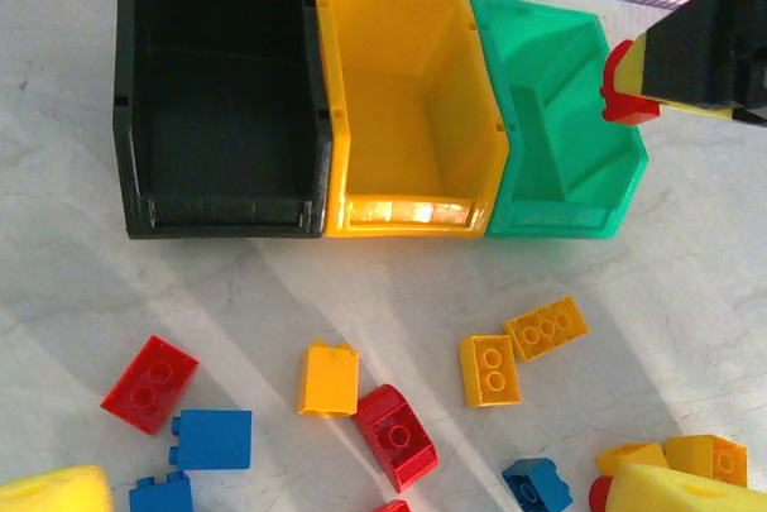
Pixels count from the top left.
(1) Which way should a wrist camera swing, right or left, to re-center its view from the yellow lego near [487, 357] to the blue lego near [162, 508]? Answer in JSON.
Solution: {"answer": "left"}
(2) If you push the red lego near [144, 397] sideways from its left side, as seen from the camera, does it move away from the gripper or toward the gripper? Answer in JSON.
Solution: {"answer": "toward the gripper"}
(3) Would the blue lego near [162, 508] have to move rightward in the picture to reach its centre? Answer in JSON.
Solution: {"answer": "yes"}
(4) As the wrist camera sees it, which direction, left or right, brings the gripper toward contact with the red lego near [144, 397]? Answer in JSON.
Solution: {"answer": "left"}
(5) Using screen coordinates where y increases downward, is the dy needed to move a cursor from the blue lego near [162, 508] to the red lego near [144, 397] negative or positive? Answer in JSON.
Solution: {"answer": "negative"}
